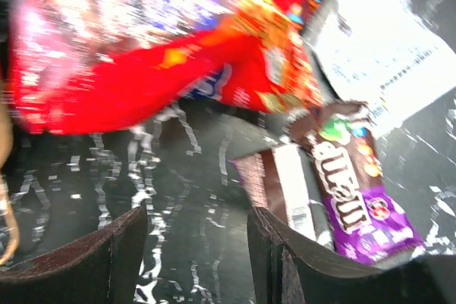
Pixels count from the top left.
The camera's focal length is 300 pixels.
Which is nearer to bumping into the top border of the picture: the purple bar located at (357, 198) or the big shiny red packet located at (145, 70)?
the big shiny red packet

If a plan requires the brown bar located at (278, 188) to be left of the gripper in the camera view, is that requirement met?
no

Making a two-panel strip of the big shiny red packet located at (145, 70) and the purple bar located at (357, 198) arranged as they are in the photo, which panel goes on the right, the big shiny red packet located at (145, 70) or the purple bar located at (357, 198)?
the purple bar

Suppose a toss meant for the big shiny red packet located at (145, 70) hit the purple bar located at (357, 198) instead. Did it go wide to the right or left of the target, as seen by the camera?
right

